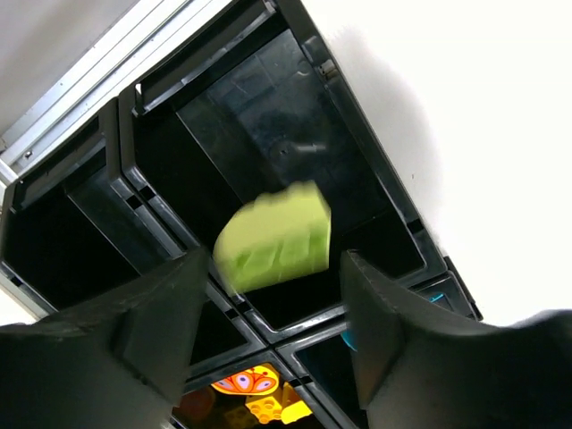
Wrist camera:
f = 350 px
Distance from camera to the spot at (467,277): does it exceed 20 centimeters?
Yes.
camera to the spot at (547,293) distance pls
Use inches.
11.0 inches.
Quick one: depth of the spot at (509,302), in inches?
11.3 inches.
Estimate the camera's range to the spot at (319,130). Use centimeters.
24.0 centimeters.
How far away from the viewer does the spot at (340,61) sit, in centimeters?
22.1 centimeters.
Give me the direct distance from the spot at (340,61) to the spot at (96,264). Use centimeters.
23.6 centimeters.
